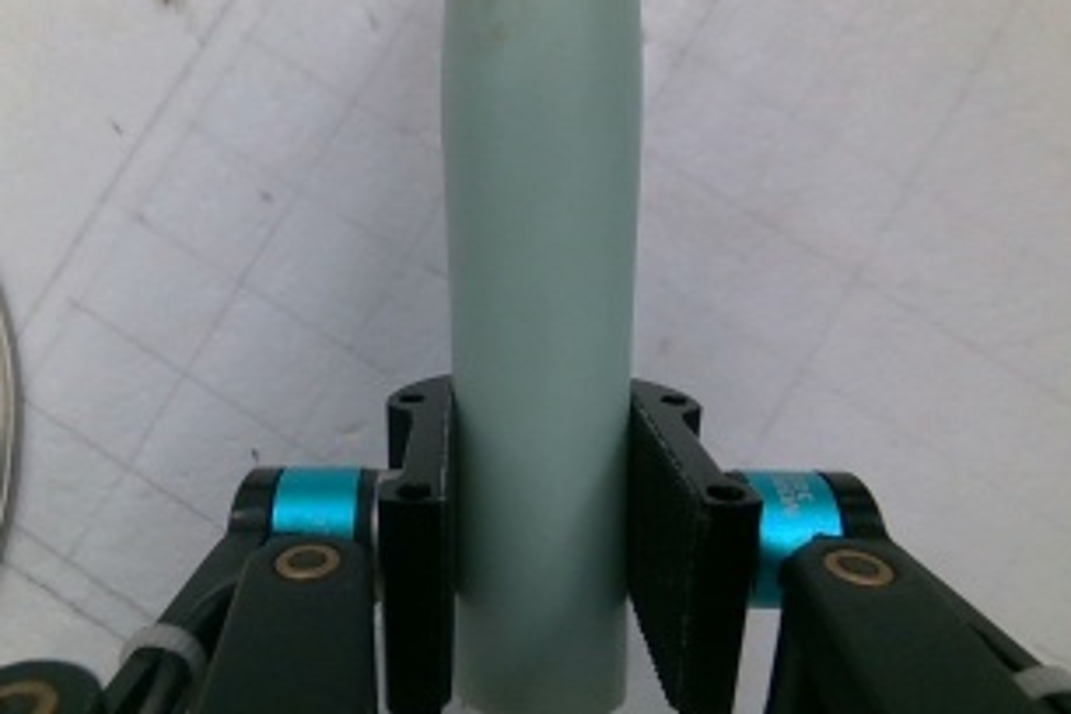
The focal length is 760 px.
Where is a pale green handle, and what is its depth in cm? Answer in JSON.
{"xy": [540, 64], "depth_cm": 8.0}
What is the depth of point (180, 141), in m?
0.135
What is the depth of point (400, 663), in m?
0.078
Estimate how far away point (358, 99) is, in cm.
13.5
